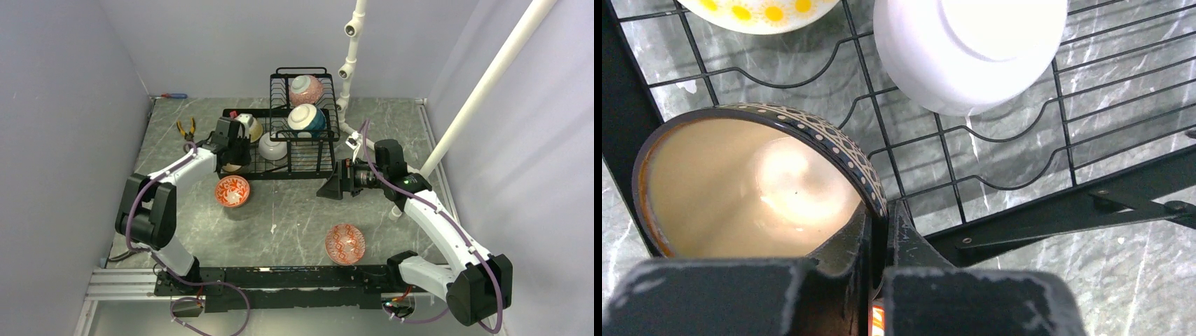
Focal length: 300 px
Question: Identify the one closer to the camera: pixel <811, 100> or the brown patterned bowl @ <742, 190>.
Answer: the brown patterned bowl @ <742, 190>

Question: camera to pixel <783, 128> longer than camera to pixel <864, 61>?
Answer: no

Question: I need to know which of pixel <1148, 237> and pixel <813, 106> is farther from the camera.
Answer: pixel <1148, 237>

Question: Now find how far pixel <811, 100> is from the brown patterned bowl @ <742, 190>.
Answer: approx. 8 centimeters

Question: So how far away from us is pixel <711, 220> in this picture?
Answer: approx. 15 centimeters

